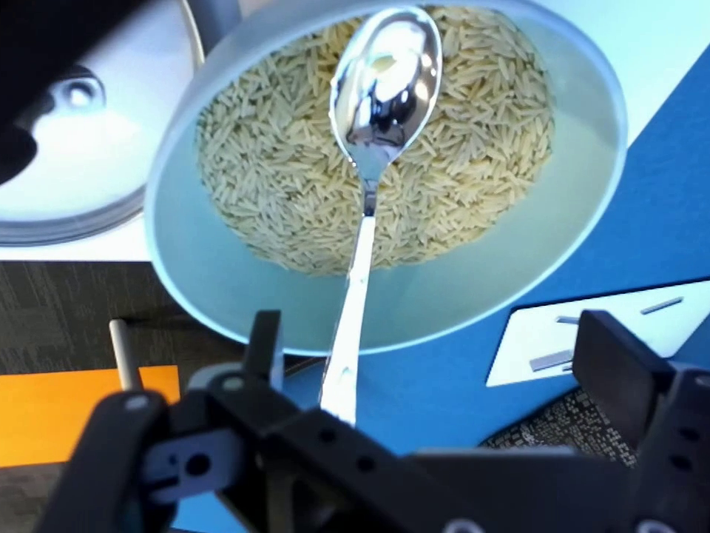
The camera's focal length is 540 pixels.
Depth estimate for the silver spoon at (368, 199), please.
19.6 cm

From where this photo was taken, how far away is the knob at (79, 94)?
17.1 cm

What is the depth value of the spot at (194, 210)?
19.3 cm

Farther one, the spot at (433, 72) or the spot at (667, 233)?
the spot at (667, 233)

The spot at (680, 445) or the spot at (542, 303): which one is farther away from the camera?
the spot at (542, 303)

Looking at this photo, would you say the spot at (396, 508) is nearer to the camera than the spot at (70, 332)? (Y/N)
Y

